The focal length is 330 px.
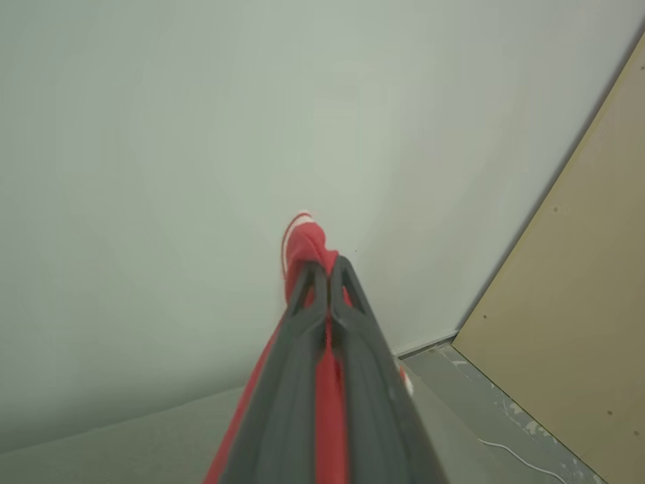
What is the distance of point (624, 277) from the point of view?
84.2cm

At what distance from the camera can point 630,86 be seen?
2.685 ft

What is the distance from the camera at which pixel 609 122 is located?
0.86m

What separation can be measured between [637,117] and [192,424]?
3.952ft

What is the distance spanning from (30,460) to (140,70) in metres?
0.46

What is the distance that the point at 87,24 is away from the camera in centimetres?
26.8

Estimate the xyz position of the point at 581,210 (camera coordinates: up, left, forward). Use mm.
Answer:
(90, -727, 912)

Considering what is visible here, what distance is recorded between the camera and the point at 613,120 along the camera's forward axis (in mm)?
850

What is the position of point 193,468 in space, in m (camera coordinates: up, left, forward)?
(-0.300, 0.171, 0.405)

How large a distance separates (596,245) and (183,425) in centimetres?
108.3

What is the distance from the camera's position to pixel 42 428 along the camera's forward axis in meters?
0.44

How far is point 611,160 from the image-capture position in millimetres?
857

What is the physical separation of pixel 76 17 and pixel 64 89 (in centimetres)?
6.1

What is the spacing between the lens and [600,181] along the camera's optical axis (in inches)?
34.46

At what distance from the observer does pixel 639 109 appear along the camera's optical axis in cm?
81.0

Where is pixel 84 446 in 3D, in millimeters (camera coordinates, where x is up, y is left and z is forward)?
(-263, 306, 385)

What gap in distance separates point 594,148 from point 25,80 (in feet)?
3.85
